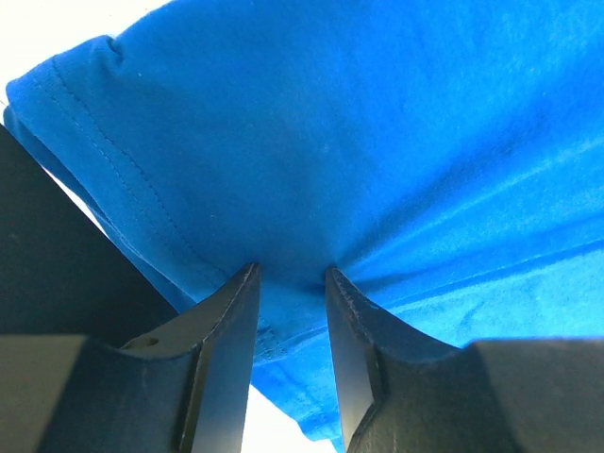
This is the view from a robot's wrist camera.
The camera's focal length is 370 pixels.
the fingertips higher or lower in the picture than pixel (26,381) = Higher.
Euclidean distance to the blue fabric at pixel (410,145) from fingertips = 2.7 in.
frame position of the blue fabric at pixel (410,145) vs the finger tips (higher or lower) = Higher.
